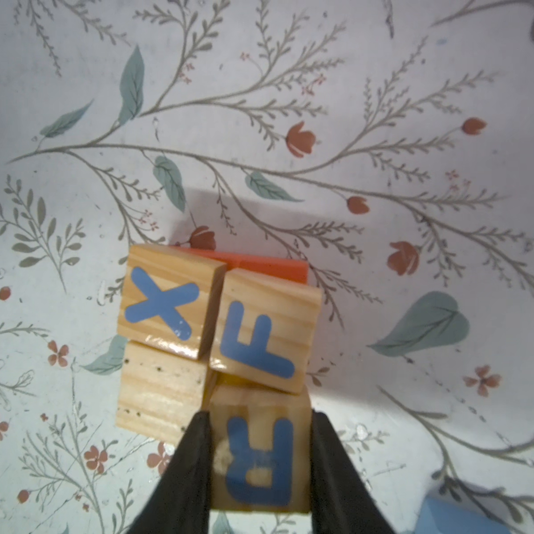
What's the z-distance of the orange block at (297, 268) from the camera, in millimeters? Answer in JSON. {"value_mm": 103}
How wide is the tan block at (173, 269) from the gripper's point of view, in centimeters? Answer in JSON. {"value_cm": 3.2}
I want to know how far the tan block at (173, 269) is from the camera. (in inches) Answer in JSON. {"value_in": 3.7}
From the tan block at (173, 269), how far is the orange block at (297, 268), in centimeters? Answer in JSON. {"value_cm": 4.1}
